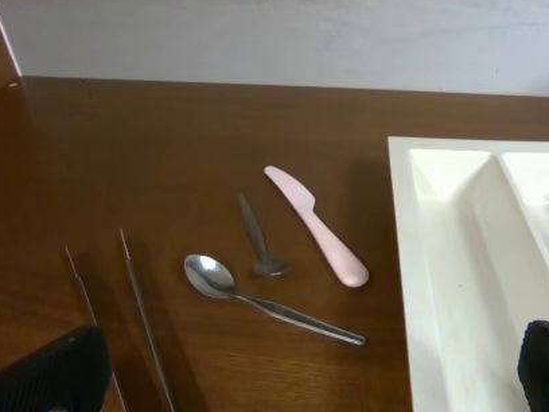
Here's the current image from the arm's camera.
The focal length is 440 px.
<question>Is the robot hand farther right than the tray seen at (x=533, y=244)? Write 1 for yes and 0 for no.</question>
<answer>0</answer>
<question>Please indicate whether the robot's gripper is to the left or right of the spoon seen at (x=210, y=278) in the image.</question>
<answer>right</answer>
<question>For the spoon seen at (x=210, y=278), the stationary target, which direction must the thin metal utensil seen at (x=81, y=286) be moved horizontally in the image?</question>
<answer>right</answer>
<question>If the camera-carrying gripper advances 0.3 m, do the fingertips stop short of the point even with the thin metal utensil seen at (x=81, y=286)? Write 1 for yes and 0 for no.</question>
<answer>0</answer>
